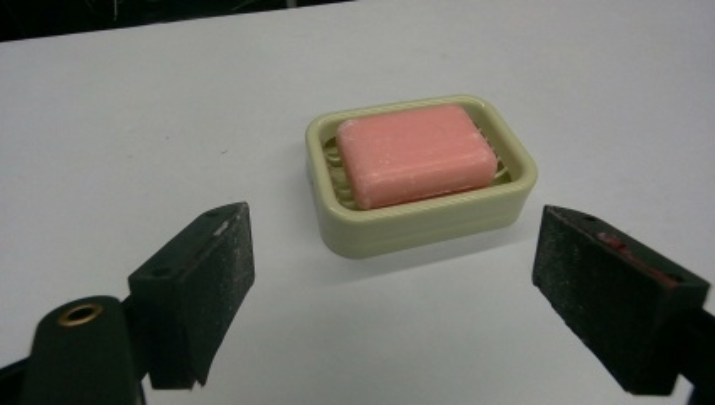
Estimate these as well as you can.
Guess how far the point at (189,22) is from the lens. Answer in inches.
roughly 13.6 inches
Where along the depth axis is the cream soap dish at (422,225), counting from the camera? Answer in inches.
roughly 7.6 inches
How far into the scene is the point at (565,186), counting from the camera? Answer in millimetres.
roughly 237 millimetres
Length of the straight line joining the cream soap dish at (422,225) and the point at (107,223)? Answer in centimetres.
roughly 18.0 centimetres
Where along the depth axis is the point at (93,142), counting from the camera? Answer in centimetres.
roughly 24.9 centimetres
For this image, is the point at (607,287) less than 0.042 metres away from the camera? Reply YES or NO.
NO
